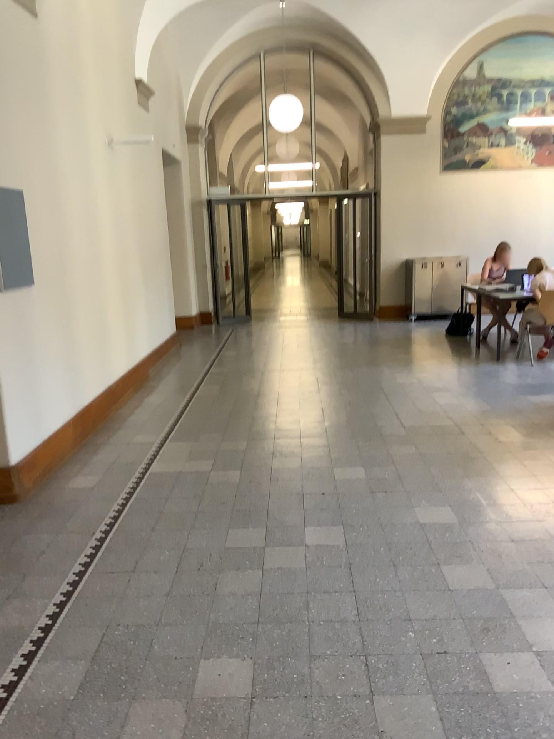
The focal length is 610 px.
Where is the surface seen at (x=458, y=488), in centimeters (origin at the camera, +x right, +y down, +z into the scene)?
(108, 74, 361)

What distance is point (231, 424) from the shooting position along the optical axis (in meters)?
4.96

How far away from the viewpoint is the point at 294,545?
10.0 feet

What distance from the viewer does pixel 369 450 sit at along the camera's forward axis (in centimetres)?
430

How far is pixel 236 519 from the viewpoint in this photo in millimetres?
3352

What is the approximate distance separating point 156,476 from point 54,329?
1.29m

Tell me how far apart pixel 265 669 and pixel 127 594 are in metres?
0.79

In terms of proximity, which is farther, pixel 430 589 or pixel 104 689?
pixel 430 589

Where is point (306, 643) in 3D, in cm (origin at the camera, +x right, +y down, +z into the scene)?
(11, 106, 230)

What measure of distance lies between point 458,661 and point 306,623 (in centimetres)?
58

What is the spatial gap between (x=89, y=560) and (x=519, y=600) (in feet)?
6.41

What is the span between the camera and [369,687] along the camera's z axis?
208cm

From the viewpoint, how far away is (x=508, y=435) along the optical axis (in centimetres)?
442

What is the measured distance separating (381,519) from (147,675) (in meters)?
1.52

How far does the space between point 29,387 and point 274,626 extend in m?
2.34

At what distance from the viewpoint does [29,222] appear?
3895mm

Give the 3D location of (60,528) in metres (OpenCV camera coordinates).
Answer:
(-1.16, 0.90, 3.32)

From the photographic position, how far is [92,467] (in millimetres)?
4195

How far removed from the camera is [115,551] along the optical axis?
305 cm
